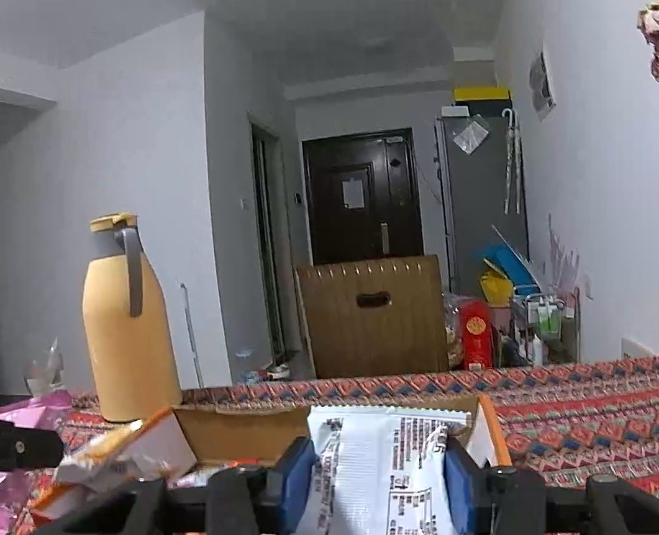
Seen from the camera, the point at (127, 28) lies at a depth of 2.80 meters.
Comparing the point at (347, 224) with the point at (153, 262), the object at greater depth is the point at (347, 224).
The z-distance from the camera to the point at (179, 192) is 2.88 meters.
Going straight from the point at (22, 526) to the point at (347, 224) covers 4.69 meters.
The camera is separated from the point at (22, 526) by 0.32 meters.
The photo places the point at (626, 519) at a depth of 0.06 meters.
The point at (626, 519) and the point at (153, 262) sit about 3.13 meters from each other.
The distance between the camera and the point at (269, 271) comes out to 3.87 meters.
